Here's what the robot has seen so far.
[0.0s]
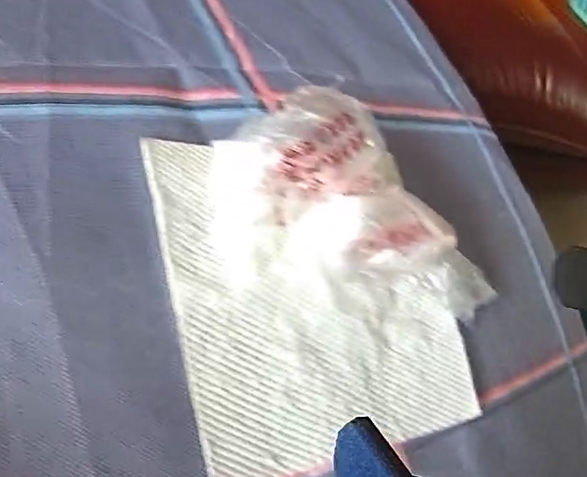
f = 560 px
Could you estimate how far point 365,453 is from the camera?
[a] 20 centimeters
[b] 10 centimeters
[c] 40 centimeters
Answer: [b]
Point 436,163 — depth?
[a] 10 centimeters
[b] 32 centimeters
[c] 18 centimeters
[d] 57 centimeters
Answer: [b]
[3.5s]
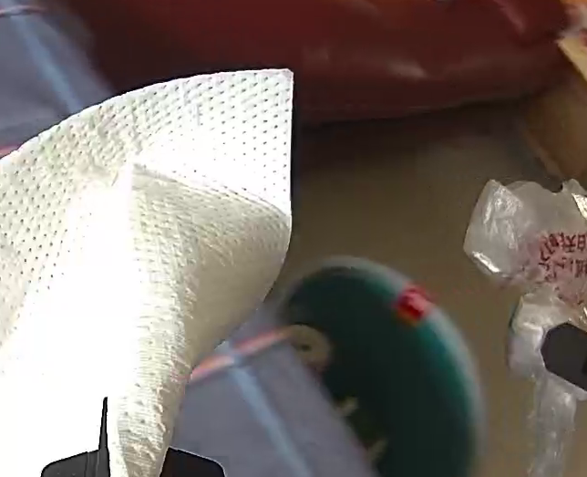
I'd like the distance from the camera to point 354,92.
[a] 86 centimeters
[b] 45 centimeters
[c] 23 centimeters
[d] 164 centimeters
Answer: [a]
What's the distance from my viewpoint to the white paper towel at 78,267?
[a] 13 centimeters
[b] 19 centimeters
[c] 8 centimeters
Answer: [a]
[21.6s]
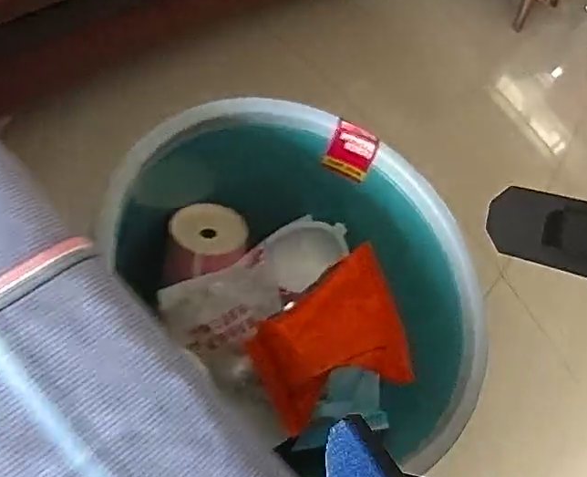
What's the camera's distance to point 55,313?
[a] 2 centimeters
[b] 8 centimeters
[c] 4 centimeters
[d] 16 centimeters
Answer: [d]
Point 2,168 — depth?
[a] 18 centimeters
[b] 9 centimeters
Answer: [a]
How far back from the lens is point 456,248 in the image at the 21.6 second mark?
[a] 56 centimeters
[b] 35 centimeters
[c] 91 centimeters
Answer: [b]
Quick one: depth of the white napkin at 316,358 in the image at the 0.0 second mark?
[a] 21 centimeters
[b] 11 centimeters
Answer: [a]
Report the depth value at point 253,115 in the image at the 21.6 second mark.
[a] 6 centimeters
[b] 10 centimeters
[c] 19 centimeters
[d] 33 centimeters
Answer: [d]
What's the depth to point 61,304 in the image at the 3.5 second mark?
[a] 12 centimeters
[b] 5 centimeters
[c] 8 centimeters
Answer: [a]
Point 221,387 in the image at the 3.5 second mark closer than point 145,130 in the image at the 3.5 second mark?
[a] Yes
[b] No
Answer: [b]
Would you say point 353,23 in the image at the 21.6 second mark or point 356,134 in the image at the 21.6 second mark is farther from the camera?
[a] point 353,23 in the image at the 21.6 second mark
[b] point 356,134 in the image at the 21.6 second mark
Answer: [a]
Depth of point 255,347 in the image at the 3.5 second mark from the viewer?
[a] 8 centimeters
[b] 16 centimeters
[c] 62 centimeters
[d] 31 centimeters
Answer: [d]
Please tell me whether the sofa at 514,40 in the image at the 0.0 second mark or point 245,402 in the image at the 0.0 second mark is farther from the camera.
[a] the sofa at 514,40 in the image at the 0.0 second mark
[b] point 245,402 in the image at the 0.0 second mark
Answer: [a]
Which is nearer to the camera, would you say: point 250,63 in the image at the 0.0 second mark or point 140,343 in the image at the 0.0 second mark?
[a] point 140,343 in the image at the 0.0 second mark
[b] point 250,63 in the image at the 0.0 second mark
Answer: [a]
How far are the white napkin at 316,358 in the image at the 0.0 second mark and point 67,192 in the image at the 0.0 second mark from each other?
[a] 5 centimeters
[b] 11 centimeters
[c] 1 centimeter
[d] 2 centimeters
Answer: [b]
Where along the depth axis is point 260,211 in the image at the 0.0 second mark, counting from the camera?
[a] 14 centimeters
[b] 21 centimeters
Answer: [b]
